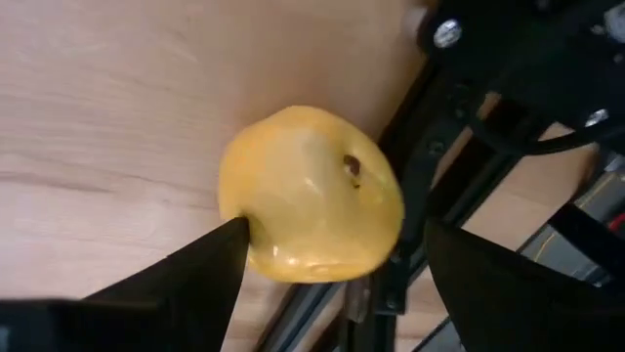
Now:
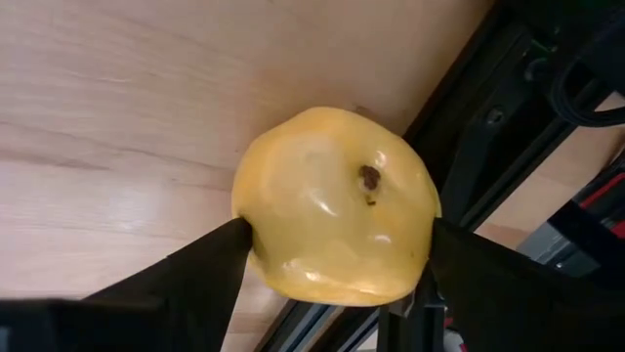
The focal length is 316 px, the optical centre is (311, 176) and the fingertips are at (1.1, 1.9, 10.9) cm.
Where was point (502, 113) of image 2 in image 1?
[442, 144]
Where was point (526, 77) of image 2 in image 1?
[458, 114]
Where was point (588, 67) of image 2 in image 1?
[517, 103]
